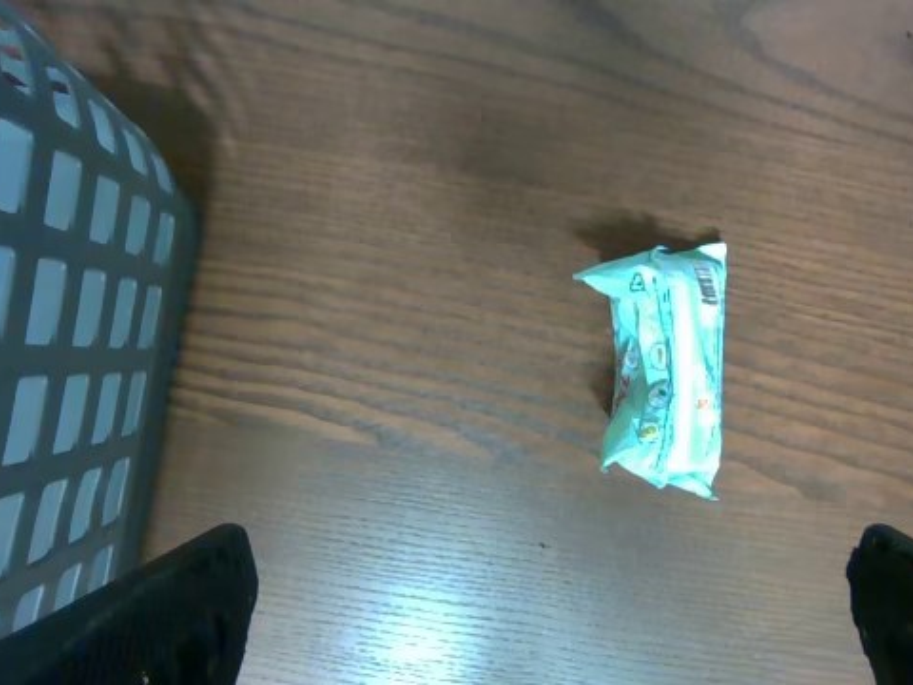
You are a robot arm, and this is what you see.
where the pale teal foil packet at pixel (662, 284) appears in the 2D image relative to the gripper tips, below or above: Above.
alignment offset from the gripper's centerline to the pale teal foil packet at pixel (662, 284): 5.3 cm right, then 2.8 cm down.
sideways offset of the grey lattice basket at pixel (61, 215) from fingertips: 14.8 cm left.
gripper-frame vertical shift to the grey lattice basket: 2.5 cm up.
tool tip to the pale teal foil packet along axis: 19.6 cm.
